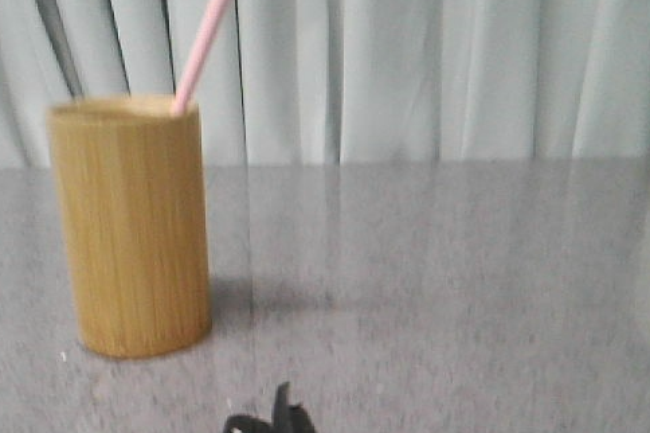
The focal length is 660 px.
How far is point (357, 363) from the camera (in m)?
0.360
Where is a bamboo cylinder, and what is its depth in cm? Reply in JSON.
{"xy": [124, 156], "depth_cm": 32.6}
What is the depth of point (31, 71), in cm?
74.6
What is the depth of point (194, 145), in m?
0.349
